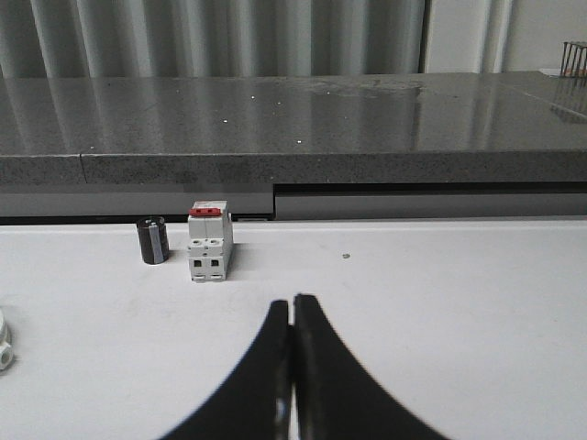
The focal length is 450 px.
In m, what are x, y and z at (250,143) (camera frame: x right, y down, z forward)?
(-0.051, -0.084, 0.577)

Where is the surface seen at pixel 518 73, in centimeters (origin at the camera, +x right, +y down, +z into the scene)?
(51.4, -30.5, 102.6)

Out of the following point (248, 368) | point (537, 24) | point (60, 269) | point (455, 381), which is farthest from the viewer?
point (537, 24)

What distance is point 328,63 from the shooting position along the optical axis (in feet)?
3.62

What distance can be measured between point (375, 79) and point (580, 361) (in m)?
0.76

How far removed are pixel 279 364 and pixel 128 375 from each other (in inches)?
12.18

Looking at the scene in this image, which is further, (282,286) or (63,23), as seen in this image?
(63,23)

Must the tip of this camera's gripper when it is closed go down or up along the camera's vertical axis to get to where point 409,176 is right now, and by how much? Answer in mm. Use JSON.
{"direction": "up", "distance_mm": 72}

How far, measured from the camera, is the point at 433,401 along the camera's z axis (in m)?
0.32

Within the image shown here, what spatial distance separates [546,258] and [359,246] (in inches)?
7.74

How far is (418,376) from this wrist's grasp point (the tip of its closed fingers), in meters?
0.26

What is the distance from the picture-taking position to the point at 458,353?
0.36m

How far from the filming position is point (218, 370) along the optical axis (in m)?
0.35

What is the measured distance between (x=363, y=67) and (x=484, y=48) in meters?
0.28

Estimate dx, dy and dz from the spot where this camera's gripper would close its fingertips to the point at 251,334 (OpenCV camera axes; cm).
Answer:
(-3.6, 7.5, 27.1)

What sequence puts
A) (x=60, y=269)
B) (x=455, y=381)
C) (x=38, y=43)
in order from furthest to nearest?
(x=38, y=43), (x=60, y=269), (x=455, y=381)

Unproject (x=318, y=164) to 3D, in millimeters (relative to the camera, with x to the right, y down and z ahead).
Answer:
(34, -54, 543)

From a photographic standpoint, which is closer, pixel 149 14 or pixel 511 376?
pixel 511 376

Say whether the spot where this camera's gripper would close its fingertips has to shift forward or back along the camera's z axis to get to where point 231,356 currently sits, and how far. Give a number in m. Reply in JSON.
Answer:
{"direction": "forward", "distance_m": 0.248}

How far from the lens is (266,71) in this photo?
110.1 centimetres

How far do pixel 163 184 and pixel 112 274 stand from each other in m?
0.14

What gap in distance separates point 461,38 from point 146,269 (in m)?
0.90

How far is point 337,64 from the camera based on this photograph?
1095 mm

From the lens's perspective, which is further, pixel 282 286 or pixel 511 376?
pixel 282 286

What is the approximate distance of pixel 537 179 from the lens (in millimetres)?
542

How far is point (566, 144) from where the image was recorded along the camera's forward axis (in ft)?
1.79

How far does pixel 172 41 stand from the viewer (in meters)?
1.09
